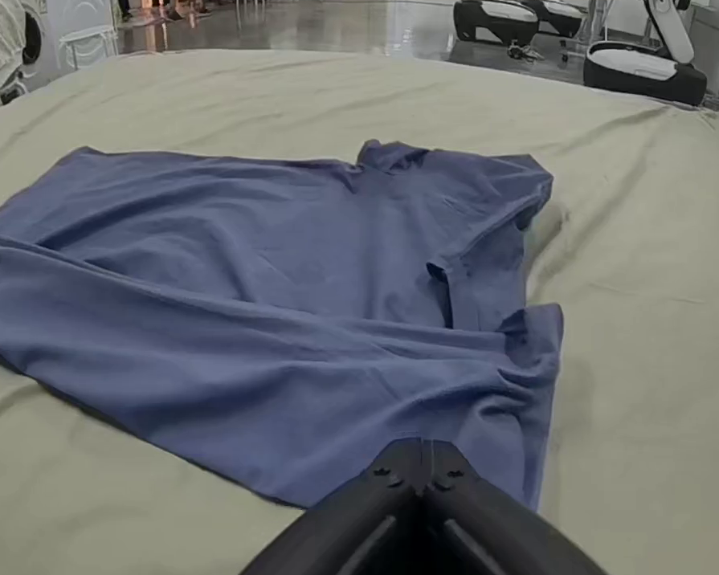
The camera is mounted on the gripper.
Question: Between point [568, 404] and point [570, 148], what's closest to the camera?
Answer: point [568, 404]

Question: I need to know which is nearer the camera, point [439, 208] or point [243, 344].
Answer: point [243, 344]

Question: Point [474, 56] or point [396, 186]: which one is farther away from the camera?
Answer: point [474, 56]

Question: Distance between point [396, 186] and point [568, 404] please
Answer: about 10.5 inches

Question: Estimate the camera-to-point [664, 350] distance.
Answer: about 11.8 inches

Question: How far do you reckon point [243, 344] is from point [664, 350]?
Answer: about 12.3 inches

